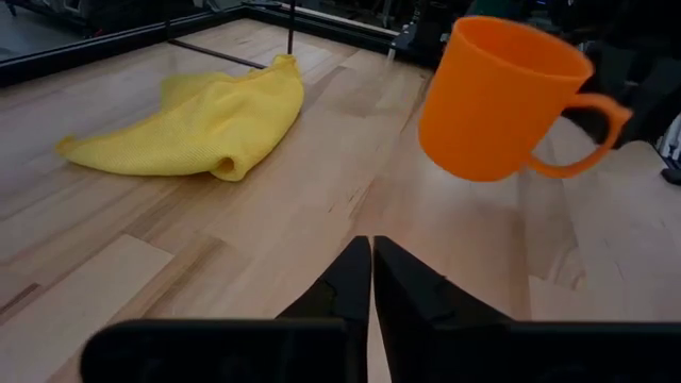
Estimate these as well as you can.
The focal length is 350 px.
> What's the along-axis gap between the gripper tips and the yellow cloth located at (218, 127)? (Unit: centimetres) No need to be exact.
21
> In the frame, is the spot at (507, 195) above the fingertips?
yes
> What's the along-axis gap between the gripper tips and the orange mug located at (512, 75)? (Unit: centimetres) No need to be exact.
11
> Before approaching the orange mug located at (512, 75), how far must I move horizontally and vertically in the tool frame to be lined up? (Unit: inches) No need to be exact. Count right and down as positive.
3, -2
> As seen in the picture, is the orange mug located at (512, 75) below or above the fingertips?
above
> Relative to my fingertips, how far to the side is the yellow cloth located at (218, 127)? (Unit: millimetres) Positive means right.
-120
